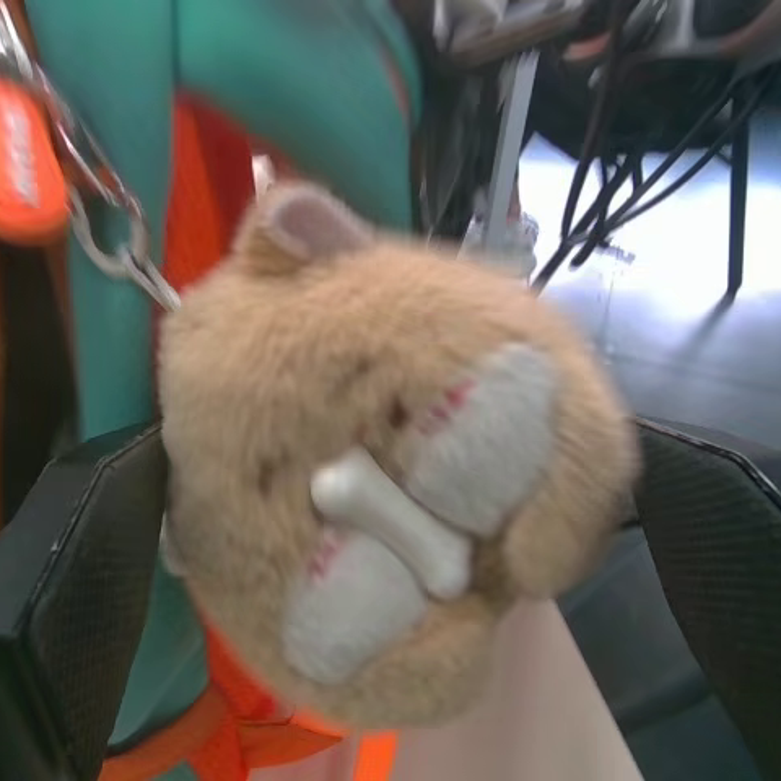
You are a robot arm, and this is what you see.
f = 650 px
**Estimate the plush's real width, not how big it looks in the image.**
About 6.3 cm.

**Range to the plush?**
About 8.4 cm.

